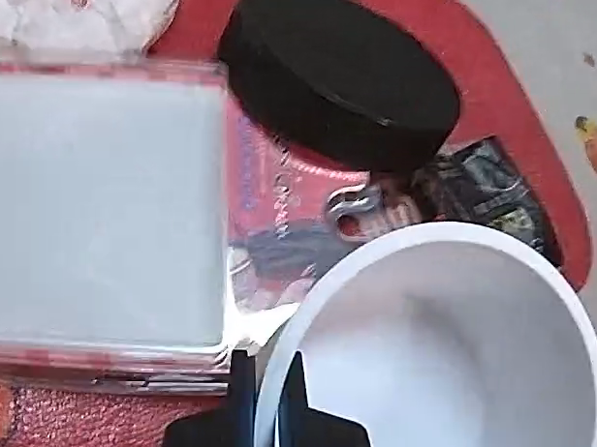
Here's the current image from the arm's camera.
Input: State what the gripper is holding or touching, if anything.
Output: The gripper's dark tips are on either side of the white container's rim.
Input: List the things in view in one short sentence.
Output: There is a white round container, a black disc-shaped object, a clear flat case with a pale panel, a dark shiny packet, part of a white crumpled item and a red mat.
Input: If you stretched a string from the white paper cup at column 445, row 374 straight to the flat white-lidded box at column 53, row 220, how long would it be? Reply in plain English.
Output: roughly 11.9 centimeters
Input: How far from the camera would you say the black round lid at column 340, row 83 is? Reply in plain English.
Output: Approximately 18.9 centimeters.
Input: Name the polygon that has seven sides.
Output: A heptagon.
Input: how wide would u say the black round lid at column 340, row 83 is
Reply in plain English.
Output: Somewhere near 8.5 centimeters.
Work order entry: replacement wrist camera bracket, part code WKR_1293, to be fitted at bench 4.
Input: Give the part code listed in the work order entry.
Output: The part code is WKR_1293.
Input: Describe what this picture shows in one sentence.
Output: A close-up, slightly blurry view shows dark gripper tips at the rim of a white round container, with a black disc-shaped object, a clear case with a pale panel and a dark crinkled packet on a red surface.
